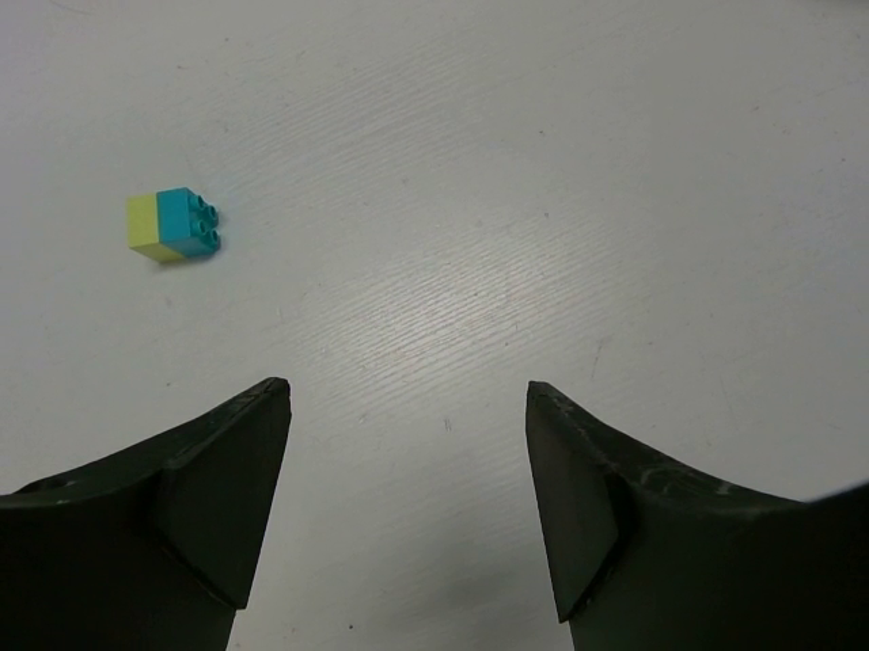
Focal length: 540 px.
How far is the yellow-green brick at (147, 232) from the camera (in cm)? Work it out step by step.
Real size: about 4.1 cm
Endpoints: (131, 196), (160, 261)
Apparent size = sqrt((160 - 131)^2 + (261 - 196)^2) = 71 px
Distance from the camera = focal length * real size / apparent size = 540 * 4.1 / 71 = 31.2 cm
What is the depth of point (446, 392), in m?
0.311
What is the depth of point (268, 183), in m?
0.343
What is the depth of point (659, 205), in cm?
31.7
